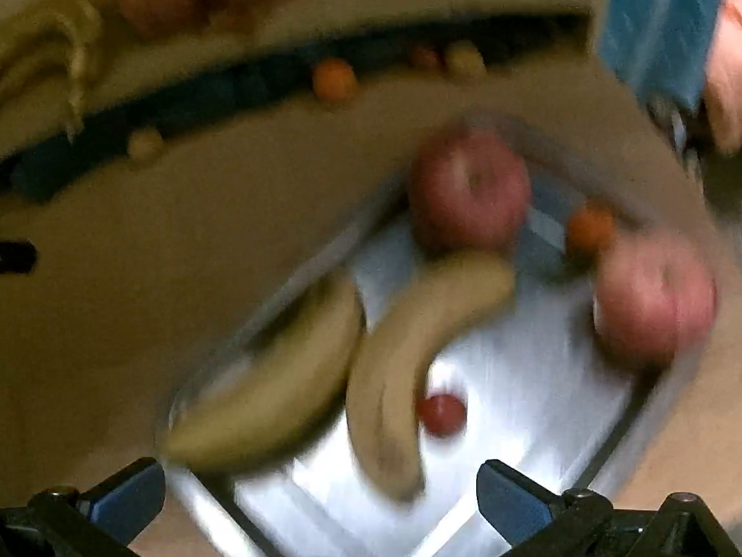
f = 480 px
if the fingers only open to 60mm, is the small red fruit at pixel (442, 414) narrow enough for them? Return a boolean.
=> true
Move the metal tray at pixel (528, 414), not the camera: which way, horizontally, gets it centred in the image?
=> left
